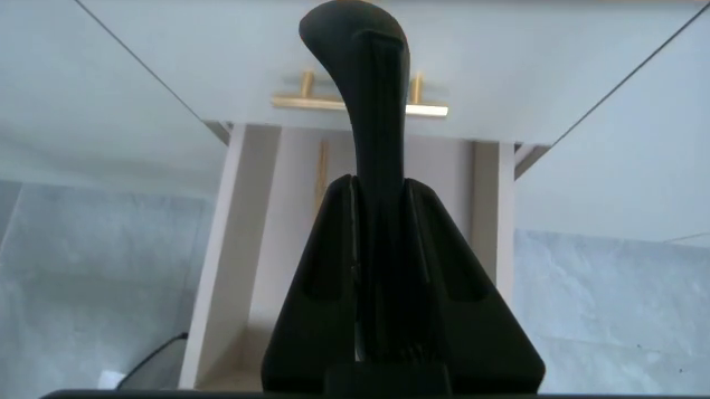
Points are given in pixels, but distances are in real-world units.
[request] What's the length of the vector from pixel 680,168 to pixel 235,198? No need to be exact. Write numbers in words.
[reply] Fifty-seven centimetres.
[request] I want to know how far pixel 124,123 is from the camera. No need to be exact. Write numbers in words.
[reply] Forty-four centimetres.
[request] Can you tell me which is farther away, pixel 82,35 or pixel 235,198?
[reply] Pixel 235,198.
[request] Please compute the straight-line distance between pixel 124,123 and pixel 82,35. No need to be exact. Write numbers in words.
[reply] Eighteen centimetres.
